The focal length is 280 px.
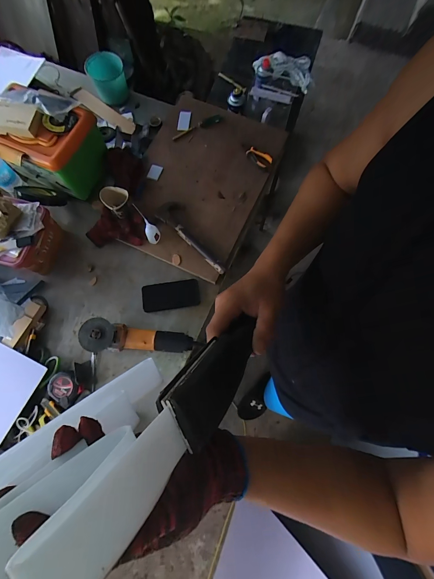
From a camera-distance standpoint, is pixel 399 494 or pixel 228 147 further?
pixel 228 147

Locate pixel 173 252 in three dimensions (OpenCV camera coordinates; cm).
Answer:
(-13.1, -11.2, 84.5)

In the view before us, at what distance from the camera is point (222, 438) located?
9.85 inches

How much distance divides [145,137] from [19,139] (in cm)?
37.5

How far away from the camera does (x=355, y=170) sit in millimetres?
365

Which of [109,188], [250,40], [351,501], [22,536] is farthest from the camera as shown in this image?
[250,40]

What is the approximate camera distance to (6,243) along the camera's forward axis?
0.730 meters

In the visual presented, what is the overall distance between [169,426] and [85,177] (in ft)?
2.725

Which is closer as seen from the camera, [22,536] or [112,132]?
[22,536]

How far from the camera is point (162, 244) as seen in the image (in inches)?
33.54

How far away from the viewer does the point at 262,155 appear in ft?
3.076

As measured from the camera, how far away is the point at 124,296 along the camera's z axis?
2.708 feet

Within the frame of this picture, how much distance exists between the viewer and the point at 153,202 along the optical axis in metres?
0.860

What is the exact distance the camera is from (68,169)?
773mm

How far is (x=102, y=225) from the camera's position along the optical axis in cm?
82.5

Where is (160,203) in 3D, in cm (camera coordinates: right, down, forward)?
(-17.6, -26.8, 86.3)

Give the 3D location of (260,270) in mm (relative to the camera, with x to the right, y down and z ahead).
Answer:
(62, -27, 390)

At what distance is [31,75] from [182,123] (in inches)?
23.49

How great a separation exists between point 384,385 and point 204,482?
0.285 m

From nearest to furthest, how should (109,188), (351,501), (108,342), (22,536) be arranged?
1. (22,536)
2. (351,501)
3. (108,342)
4. (109,188)

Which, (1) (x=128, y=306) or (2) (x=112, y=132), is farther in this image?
(2) (x=112, y=132)

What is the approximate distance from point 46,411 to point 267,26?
6.209 feet

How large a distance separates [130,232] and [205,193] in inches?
10.77
